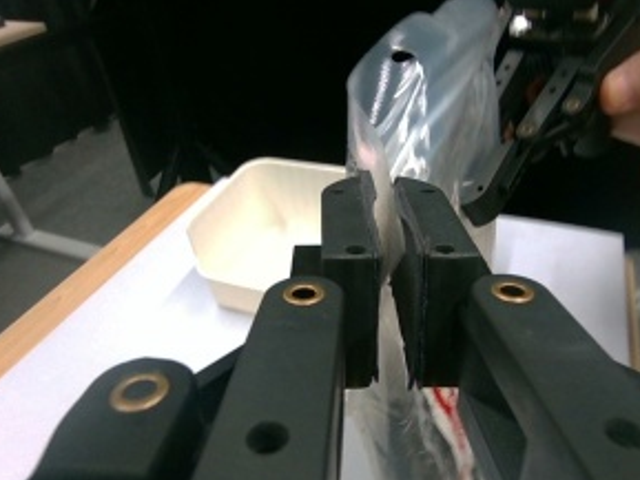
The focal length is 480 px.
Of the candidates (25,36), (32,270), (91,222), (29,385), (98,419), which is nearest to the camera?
(98,419)

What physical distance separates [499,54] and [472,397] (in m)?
0.230

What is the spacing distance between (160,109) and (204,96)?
0.161 m

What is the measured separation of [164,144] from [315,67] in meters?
0.613

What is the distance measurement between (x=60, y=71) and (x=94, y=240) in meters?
0.997

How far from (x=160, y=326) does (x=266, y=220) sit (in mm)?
161

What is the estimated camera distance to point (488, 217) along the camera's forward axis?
8.87 inches

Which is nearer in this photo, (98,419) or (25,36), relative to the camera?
(98,419)

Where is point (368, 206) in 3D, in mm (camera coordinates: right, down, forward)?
(10, -7, 101)

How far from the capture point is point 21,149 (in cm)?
217.5

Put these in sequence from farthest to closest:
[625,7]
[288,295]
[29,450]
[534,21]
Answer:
[29,450]
[534,21]
[625,7]
[288,295]

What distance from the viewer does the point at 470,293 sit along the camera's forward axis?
0.253ft

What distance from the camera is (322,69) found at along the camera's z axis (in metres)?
1.202

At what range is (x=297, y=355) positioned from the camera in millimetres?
64

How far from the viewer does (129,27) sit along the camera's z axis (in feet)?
4.371

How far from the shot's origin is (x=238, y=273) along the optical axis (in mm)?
509

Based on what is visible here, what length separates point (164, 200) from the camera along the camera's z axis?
0.689 metres

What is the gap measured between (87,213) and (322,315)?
2.041 metres

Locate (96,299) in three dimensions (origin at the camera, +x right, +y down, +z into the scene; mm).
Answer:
(-231, 62, 513)

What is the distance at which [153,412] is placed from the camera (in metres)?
0.056

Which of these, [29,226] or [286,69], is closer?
[286,69]

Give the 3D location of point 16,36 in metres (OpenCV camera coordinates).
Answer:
(-0.743, -0.501, 1.221)

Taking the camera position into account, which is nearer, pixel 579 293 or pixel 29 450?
pixel 29 450
